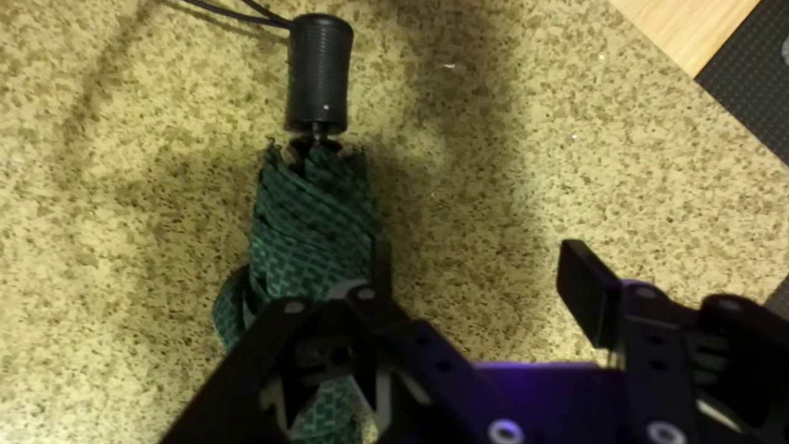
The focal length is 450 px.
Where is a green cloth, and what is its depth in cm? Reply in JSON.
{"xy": [316, 227], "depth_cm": 21.7}
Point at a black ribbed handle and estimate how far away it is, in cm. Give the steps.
Pixel: (322, 32)
Endpoints: (289, 71), (348, 75)
Span in the image = √((348 - 289)² + (75 - 71)²) = 59 px
Real span ≈ 3.0 cm
Depth = focal length · real span / span in the image = 450 · 3.0 / 59 = 22.9 cm
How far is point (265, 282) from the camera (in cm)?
22.5
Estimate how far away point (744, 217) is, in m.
0.29
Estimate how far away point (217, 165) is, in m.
0.27
